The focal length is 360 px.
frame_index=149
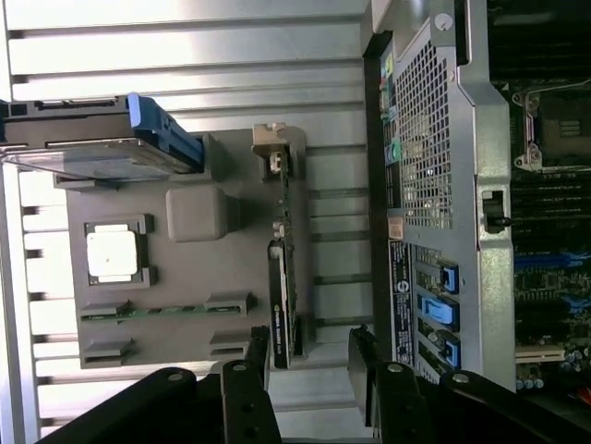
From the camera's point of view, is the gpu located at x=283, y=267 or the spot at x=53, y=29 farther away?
The spot at x=53, y=29
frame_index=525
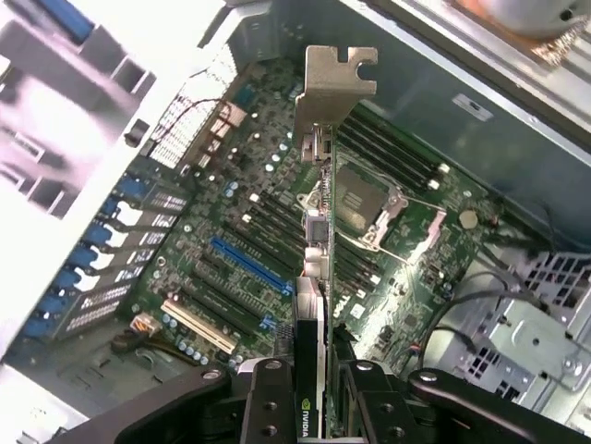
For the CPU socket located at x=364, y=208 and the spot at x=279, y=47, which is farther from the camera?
The CPU socket located at x=364, y=208
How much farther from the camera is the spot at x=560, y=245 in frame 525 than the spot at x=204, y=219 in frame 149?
0.197 m
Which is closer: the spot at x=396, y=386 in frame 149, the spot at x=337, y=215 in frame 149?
The spot at x=396, y=386 in frame 149
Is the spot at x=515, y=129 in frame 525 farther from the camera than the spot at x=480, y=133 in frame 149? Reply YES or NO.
YES
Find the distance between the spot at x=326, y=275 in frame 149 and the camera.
0.339 m
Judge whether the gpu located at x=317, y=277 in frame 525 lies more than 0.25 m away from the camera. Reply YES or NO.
NO
